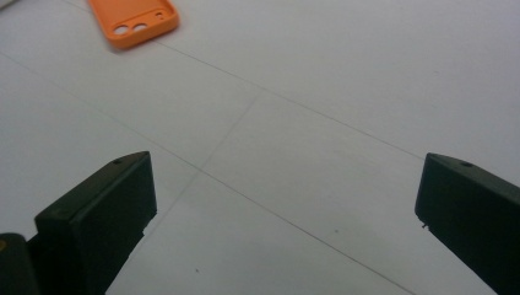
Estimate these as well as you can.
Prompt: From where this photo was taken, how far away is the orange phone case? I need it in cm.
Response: ~28.6 cm.

